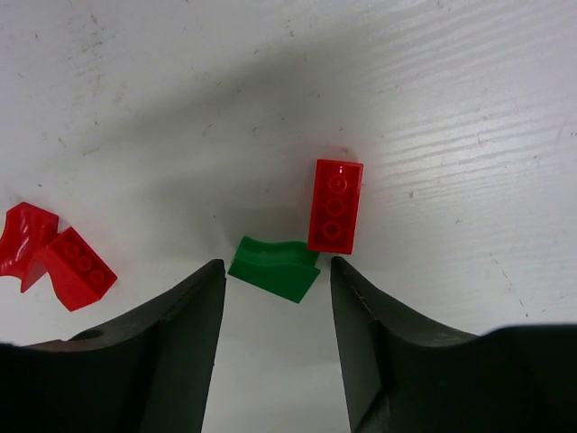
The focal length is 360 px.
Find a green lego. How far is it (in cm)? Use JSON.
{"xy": [281, 268], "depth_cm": 13.7}
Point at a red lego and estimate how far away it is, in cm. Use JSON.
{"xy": [337, 180], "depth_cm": 12.2}
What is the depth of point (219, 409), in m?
0.21
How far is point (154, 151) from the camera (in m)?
0.13
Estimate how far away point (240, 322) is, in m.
0.17
